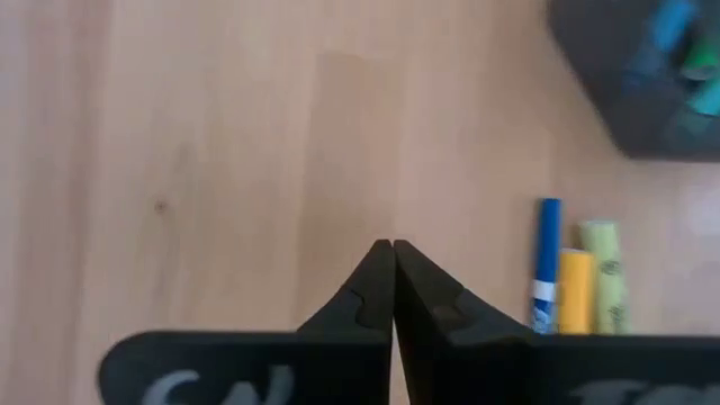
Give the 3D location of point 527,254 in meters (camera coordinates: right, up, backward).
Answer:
(0.097, -0.031, -0.208)

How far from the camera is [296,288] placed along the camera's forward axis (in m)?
0.17

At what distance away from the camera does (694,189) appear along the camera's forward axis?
0.23m

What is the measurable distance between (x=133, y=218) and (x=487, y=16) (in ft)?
0.69

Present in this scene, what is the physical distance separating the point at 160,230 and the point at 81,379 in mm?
67

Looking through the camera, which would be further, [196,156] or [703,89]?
[703,89]

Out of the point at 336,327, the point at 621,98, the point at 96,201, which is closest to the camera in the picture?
the point at 336,327

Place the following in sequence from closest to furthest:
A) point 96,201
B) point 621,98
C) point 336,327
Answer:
point 336,327
point 96,201
point 621,98

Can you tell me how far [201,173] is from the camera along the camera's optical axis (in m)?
0.17

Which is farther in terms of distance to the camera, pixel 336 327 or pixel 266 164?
pixel 266 164

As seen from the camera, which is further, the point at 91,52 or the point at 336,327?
the point at 91,52

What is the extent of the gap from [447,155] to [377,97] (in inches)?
1.94

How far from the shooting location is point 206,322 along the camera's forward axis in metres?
0.16

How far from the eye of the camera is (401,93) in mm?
194

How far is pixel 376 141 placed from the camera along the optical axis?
18.9 cm

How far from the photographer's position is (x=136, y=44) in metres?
0.16

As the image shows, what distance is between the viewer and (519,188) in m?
0.21

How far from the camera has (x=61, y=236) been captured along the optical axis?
149 millimetres

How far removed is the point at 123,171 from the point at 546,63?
22.7 cm

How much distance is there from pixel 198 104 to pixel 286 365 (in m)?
0.16

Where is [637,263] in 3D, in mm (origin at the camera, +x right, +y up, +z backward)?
(173, -39, -224)

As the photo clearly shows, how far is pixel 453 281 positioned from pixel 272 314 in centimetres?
11.6

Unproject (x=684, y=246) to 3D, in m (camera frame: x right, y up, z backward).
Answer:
(0.210, -0.030, -0.231)
